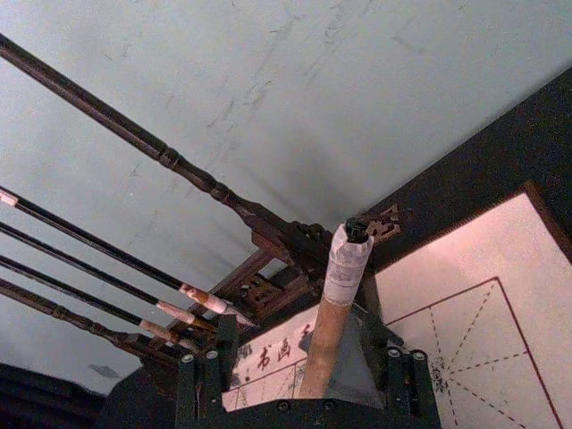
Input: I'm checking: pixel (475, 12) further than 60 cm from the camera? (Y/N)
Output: N
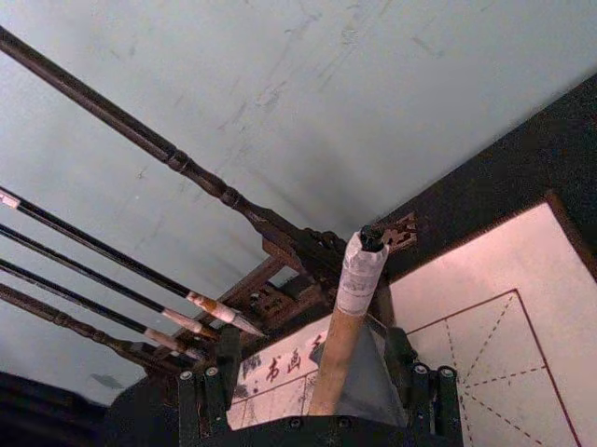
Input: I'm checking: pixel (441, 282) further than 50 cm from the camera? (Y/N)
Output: N
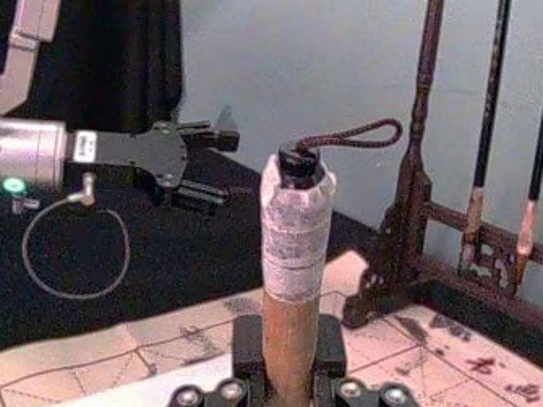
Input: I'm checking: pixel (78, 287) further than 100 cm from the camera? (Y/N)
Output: N
